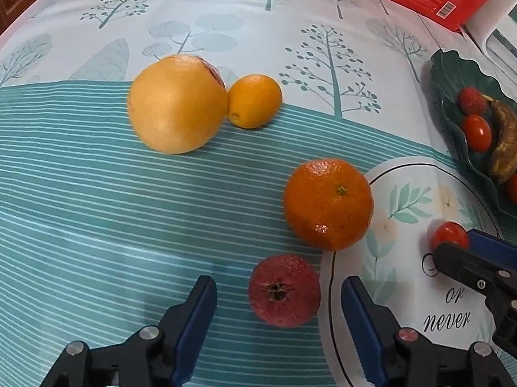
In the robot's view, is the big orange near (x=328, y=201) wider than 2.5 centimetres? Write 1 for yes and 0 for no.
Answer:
1
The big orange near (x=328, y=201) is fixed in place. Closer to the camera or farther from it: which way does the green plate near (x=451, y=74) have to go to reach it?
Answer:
closer
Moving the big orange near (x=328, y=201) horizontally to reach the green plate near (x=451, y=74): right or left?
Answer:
right
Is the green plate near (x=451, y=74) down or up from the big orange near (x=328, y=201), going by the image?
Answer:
up
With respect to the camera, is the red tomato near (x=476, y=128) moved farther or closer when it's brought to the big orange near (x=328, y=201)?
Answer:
closer
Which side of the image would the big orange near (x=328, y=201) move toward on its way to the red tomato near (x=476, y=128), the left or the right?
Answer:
right
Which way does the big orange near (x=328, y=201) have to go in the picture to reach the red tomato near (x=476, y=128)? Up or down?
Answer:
up
